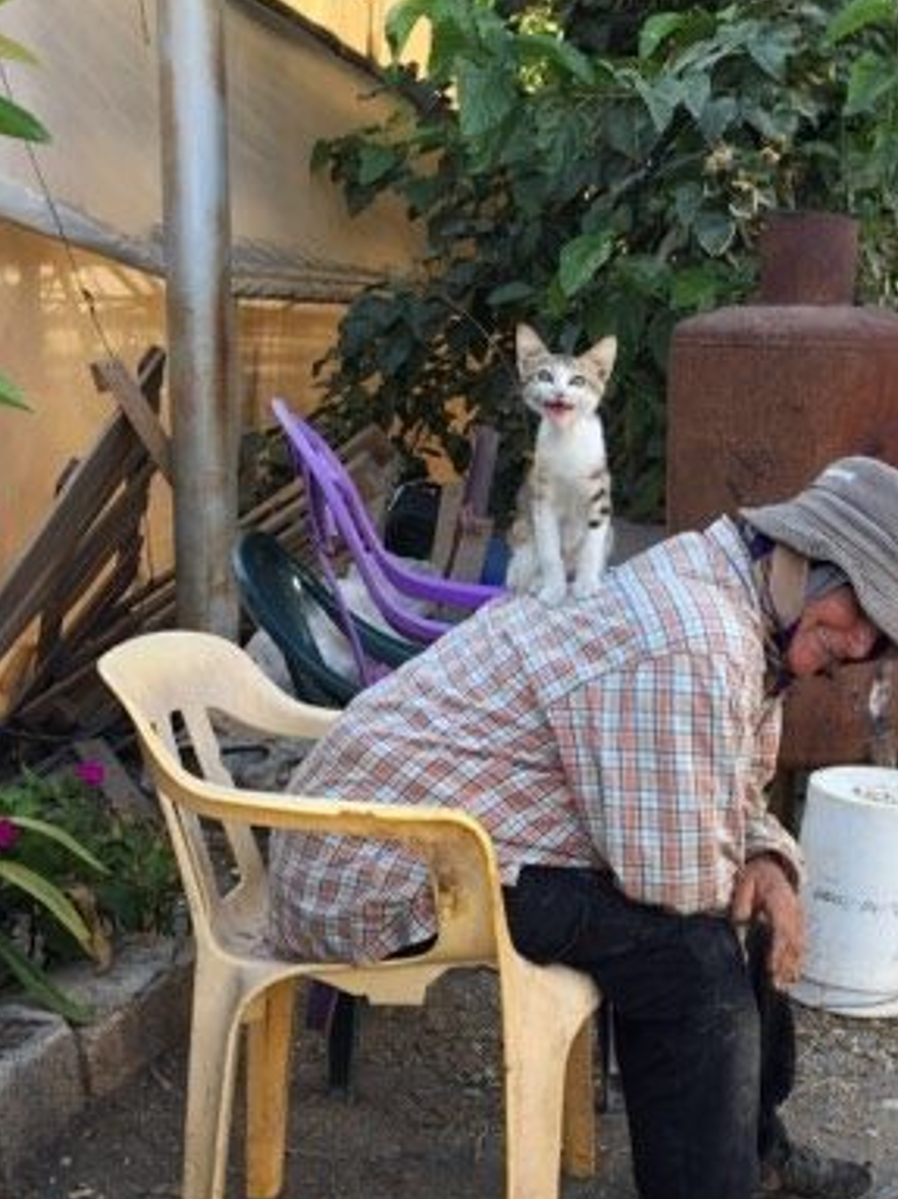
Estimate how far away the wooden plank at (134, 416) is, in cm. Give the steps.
Edges: (91, 365), (171, 475)
True size ≈ 35.1 cm
Size in the image = √((171 − 91)² + (475 − 365)²) = 136 px
Focal length ≈ 1690 px
Depth = focal length × true size ÷ size in the image = 1690 × 35.1 ÷ 136 = 436.2 cm
